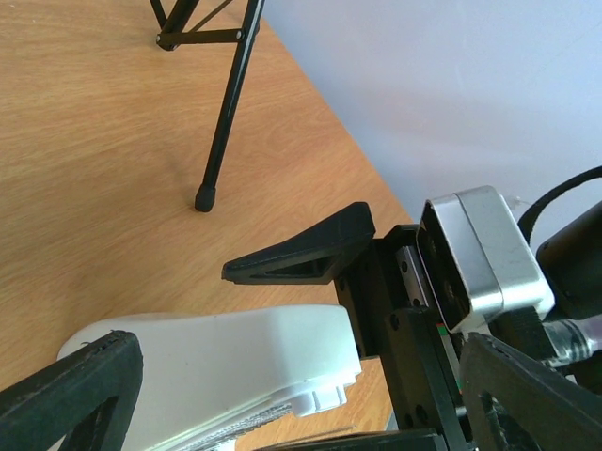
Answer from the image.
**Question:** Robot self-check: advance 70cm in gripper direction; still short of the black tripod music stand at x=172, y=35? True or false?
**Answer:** False.

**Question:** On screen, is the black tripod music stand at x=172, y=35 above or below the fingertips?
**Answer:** Above.

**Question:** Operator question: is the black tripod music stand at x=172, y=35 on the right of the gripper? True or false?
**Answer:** False.

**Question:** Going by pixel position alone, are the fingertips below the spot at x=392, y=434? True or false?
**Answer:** False.

